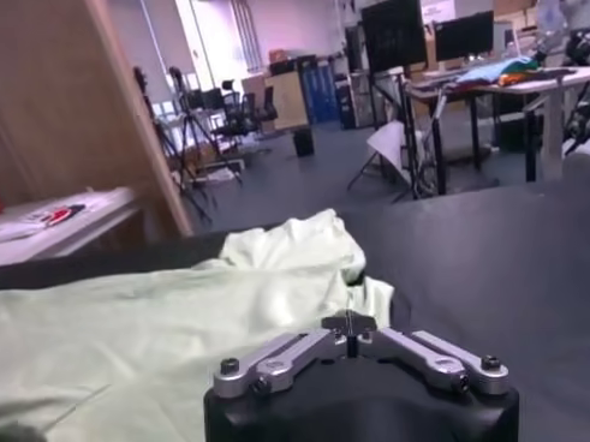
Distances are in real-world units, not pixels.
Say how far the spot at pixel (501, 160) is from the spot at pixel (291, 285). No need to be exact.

Around 326 cm.

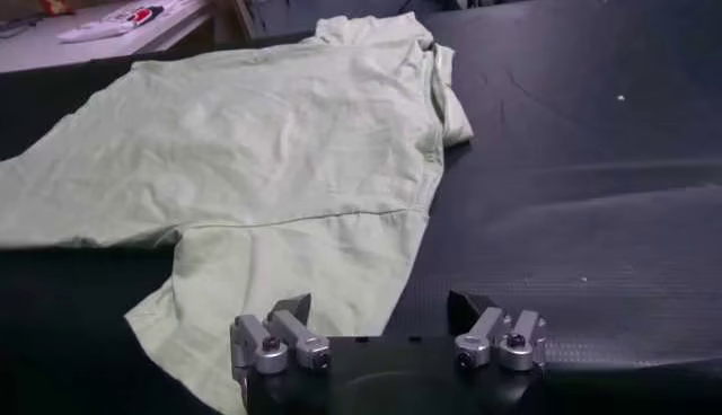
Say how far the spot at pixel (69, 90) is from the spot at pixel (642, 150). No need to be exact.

Around 75 cm.

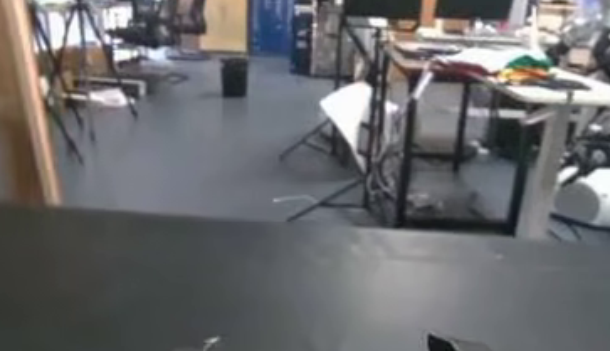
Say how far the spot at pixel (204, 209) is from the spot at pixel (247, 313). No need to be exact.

Around 232 cm.

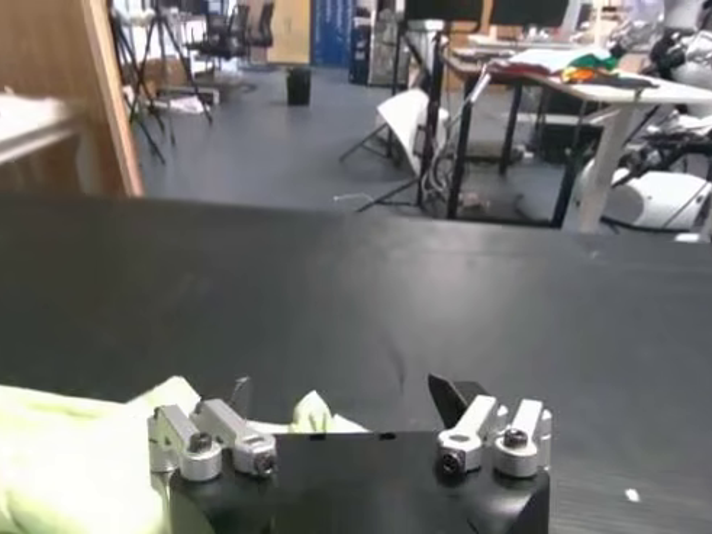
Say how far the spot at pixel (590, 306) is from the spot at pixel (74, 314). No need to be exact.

Around 41 cm.

